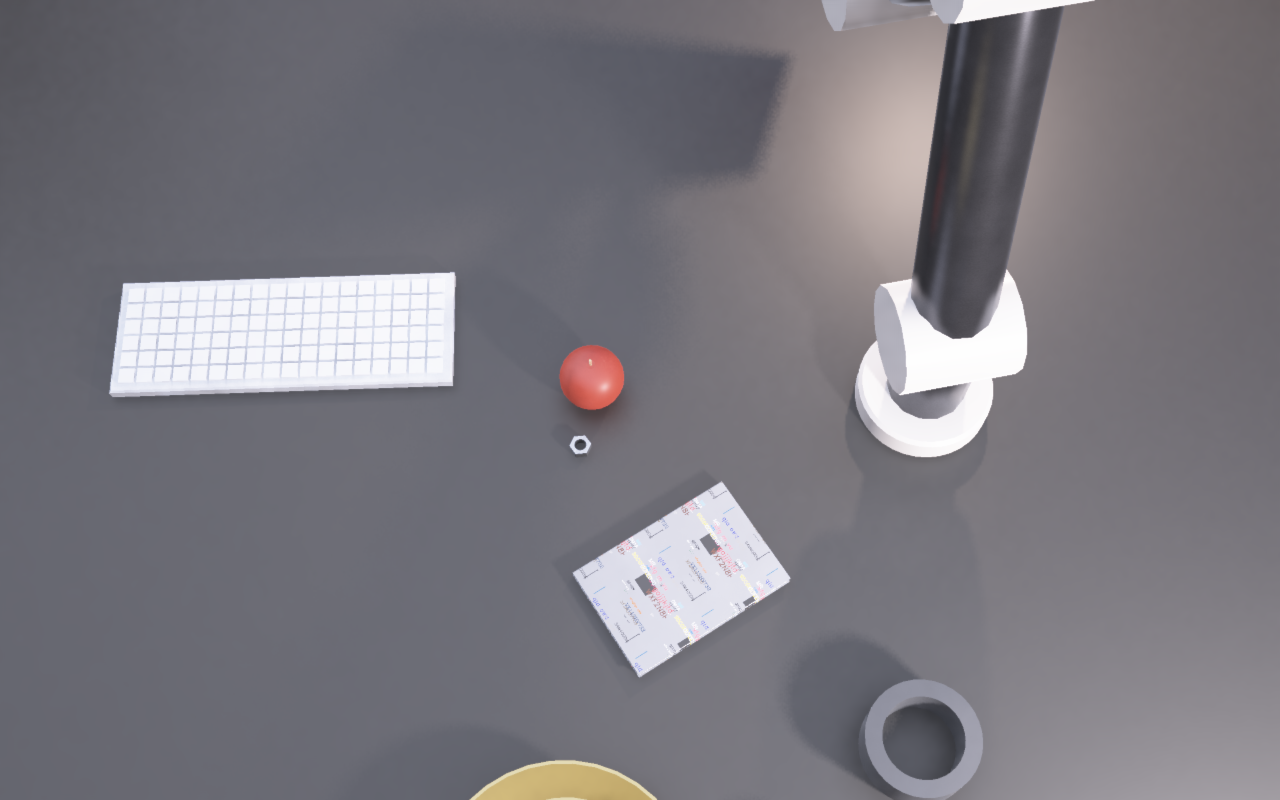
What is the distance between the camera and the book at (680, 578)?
1.42m.
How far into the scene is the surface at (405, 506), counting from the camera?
1.47m.
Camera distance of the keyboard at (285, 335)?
1.53m.
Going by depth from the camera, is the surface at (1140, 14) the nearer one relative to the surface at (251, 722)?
No.
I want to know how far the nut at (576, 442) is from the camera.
1.49m.
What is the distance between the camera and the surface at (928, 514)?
1.46m.
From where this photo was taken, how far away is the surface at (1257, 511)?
1.46m.
